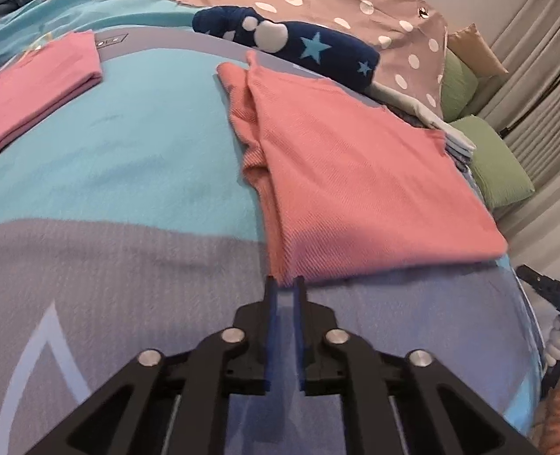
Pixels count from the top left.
What's the distance to the navy star-print cloth at pixel x=307, y=45 from the camera position?
38.6 cm

is the camera less than 36 cm away from pixel x=411, y=282
(Y/N)
Y

From the camera, how far is the bed at pixel x=108, y=147?
15.2 cm

Give the depth of pixel x=250, y=329 relative to the camera.
8.7 cm

In the actual world, the navy star-print cloth at pixel x=307, y=45 is how far from the bed at pixel x=108, y=147?
38.4 cm

